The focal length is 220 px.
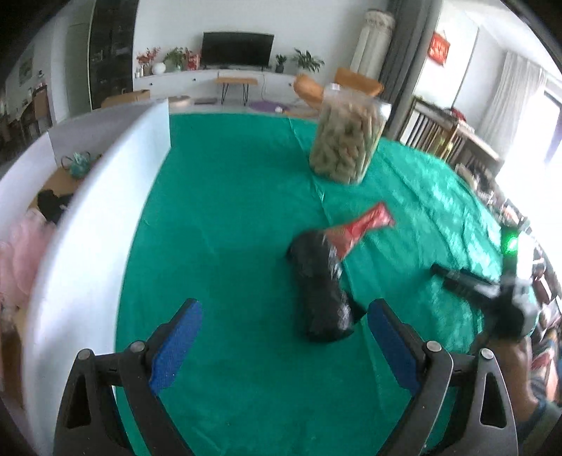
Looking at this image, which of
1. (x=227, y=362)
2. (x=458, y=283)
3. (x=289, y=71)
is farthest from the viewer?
(x=289, y=71)

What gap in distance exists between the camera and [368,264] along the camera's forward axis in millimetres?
271

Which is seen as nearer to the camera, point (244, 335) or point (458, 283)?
point (244, 335)

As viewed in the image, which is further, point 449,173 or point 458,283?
point 449,173

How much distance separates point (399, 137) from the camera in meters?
2.332

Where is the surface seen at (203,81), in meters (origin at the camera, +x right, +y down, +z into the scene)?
(-1.065, -2.059, 2.149)

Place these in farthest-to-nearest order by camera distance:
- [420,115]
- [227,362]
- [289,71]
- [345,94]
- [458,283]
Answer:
1. [289,71]
2. [420,115]
3. [345,94]
4. [458,283]
5. [227,362]

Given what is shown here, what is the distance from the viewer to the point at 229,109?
85.43 inches

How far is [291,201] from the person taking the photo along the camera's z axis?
319mm

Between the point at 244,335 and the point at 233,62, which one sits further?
the point at 233,62

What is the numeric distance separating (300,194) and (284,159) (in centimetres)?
10.7

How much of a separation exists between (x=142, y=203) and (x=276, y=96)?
2864 millimetres

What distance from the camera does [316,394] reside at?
159 mm

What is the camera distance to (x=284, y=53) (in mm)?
2108

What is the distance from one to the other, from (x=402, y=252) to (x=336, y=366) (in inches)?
8.13

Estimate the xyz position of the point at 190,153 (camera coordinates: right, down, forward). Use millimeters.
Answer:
(-180, -161, 363)

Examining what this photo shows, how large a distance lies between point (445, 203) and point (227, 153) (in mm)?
554

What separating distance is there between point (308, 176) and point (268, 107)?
2.510 m

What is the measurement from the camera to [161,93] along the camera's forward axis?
6.951 feet

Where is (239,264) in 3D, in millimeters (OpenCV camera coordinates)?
(-49, 29, 234)

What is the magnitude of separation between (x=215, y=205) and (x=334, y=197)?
19.0cm

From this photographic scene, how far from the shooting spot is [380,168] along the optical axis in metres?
0.476

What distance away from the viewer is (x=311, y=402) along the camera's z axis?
0.153m
